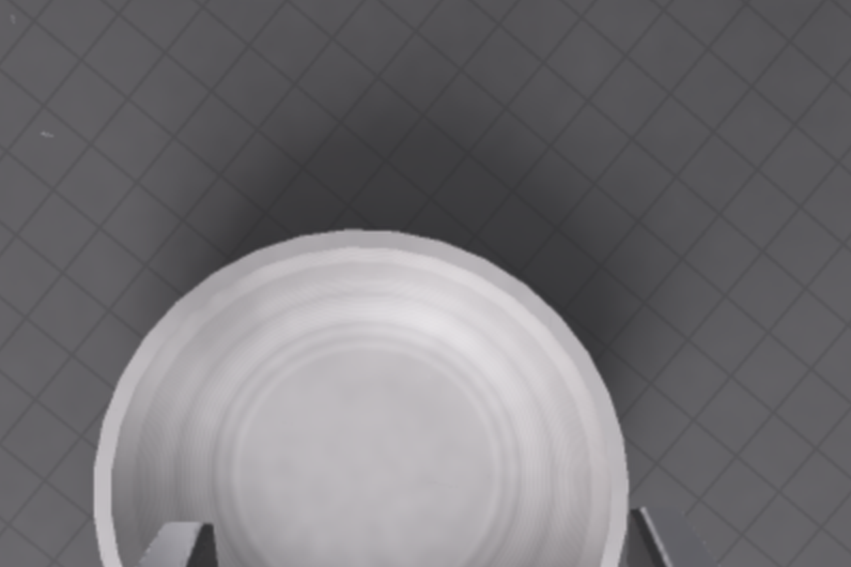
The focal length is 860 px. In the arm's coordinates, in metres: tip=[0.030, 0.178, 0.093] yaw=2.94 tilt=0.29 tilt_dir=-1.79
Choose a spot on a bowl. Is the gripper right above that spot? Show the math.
Bowl: at (370, 488)
Spot straight below the gripper: (421, 496)
Error right in the image ~ -0.009 m
Error up in the image ~ 0.001 m
Image right, in the arm's axes = (cos(yaw), sin(yaw)) = (cos(2.94), sin(2.94)) = (-0.980, 0.200)
Image up, in the arm's axes = (-sin(yaw), cos(yaw)) = (-0.200, -0.980)
Move = error right * image right + error up * image up = -0.009 * (-0.980, 0.200) + 0.001 * (-0.200, -0.980) = (0.009, -0.003) m
Target = tip + move = (0.030, 0.178) + (0.009, -0.003) = (0.039, 0.175) m
Distance to move = sqrt(0.009**2 + (-0.003)**2) = 0.009 m
Lined up (within 0.02 m)? 0.009 < 0.02, so yes
